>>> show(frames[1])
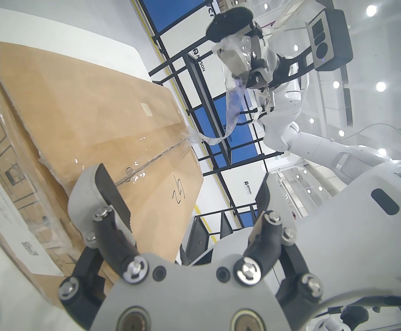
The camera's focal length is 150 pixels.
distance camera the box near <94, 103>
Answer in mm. 131 mm
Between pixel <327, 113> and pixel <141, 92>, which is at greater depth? Pixel <327, 113>
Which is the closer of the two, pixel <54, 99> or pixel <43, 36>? Pixel <54, 99>
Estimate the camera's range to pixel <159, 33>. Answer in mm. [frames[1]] 2463 mm
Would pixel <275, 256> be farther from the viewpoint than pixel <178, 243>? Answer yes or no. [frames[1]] No
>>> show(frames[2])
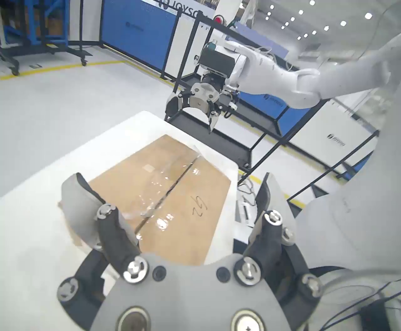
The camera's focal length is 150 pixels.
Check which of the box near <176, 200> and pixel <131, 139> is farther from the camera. Pixel <131, 139>
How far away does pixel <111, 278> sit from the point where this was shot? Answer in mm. 284 mm
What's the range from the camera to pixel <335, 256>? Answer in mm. 300 mm
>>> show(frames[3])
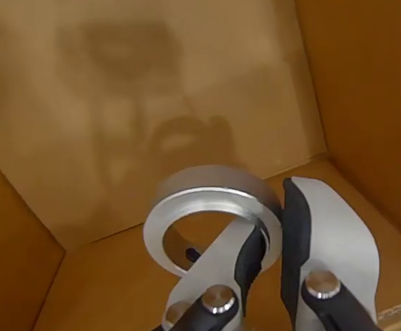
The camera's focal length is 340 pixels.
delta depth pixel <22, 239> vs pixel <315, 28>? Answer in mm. 46 mm
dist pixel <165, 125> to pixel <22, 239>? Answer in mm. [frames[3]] 117 mm
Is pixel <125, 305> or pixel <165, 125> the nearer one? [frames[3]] Pixel <125, 305>
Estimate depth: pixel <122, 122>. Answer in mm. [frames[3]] 241 mm
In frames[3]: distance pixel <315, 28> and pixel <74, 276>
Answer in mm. 223 mm
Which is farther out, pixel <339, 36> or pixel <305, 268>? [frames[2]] Pixel <339, 36>
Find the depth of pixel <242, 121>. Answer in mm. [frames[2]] 3017 mm
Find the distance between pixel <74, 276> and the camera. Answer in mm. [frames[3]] 246 mm
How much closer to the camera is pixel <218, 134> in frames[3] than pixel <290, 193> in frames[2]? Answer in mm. 1703 mm
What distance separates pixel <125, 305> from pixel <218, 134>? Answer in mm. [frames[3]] 124 mm
